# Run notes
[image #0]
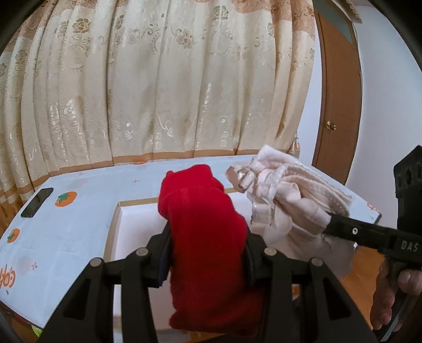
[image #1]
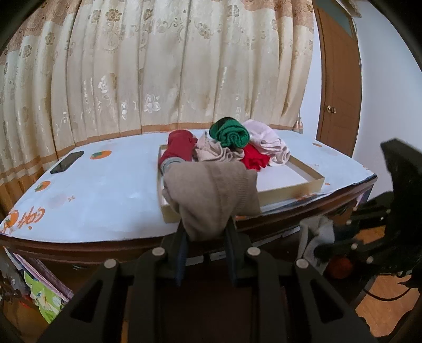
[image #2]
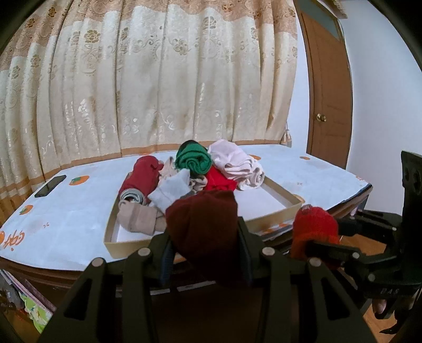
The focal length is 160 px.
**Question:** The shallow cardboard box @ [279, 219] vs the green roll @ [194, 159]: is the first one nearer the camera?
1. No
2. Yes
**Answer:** 2.

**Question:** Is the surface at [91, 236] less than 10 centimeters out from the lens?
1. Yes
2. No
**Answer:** 2.

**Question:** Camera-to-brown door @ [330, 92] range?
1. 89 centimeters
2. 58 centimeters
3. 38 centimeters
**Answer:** 1.

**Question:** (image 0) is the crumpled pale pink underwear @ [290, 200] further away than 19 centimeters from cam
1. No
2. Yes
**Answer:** 1.

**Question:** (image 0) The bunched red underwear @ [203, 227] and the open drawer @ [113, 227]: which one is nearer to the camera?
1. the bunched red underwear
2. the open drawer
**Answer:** 1.

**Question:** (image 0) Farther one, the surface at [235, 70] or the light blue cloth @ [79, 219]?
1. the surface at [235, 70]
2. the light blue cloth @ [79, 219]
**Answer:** 1.

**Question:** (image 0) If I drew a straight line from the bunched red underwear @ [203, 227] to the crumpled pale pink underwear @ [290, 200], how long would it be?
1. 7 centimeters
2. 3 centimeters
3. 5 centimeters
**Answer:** 1.

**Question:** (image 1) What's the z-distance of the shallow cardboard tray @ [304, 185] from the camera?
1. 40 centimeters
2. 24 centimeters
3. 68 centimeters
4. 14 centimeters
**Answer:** 2.

